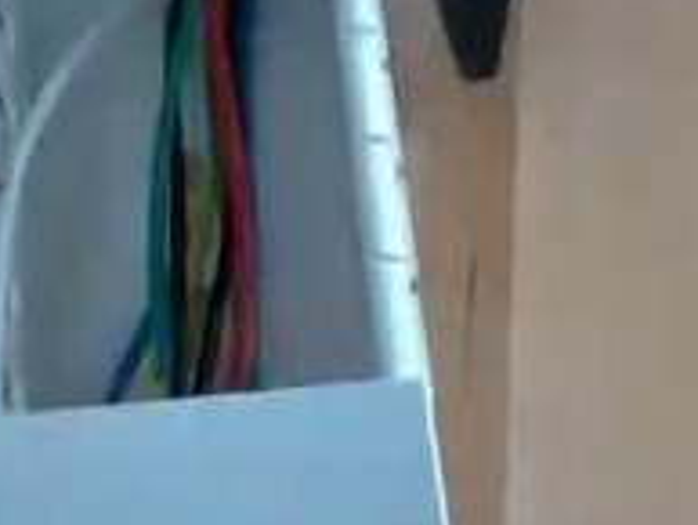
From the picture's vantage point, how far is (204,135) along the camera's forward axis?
16.5 cm

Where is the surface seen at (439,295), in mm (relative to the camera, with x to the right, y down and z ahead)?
(12, 5, 168)

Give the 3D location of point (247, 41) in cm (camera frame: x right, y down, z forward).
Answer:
(-1.5, -3.1, 16.9)

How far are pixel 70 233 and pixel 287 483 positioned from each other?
0.225 feet

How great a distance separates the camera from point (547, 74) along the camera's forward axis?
0.596ft

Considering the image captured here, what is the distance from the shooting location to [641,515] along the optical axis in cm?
15.9

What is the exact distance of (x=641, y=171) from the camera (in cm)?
17.7

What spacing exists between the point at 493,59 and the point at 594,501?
0.210 feet

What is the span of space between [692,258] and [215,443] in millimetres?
91

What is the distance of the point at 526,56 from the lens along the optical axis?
0.183 m

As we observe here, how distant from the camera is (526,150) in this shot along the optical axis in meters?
0.177

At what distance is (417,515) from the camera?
4.12 inches

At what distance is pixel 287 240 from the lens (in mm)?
151

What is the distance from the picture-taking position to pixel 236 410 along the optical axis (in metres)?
0.107

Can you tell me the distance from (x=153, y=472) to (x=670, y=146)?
104 mm

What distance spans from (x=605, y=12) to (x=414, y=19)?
29 mm

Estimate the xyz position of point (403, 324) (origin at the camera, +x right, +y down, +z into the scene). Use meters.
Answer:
(0.005, 0.006, 0.119)
